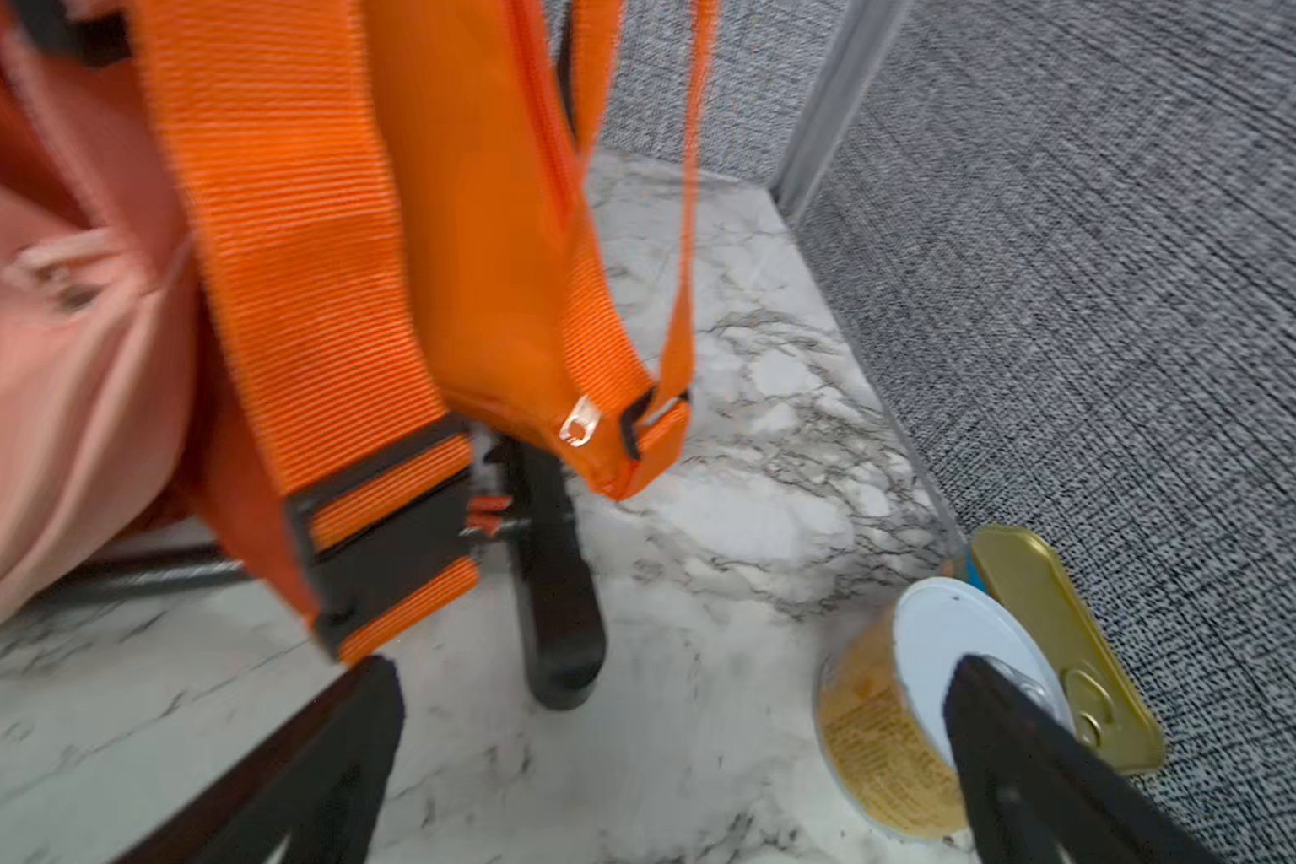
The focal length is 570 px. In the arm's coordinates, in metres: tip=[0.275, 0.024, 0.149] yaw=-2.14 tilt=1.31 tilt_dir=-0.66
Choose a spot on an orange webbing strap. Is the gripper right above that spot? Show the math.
Orange webbing strap: at (245, 13)
Where the gripper would land: (545, 859)
Offset right in the picture: about -0.094 m
Offset up in the picture: about 0.071 m
Picture right, in the arm's axes = (cos(yaw), sin(yaw)) = (cos(-2.14), sin(-2.14)) = (-0.539, -0.842)
Picture up, in the arm's axes = (-sin(yaw), cos(yaw)) = (0.842, -0.539)
Move = offset right * picture right + offset up * picture up = -0.094 * (-0.539, -0.842) + 0.071 * (0.842, -0.539) = (0.110, 0.041) m
Target = tip + move = (0.275, 0.024) + (0.110, 0.041) = (0.385, 0.065) m
Distance to move = sqrt(0.110^2 + 0.041^2) = 0.117 m
Lined up (within 0.02 m)? 0.117 >= 0.02, so no
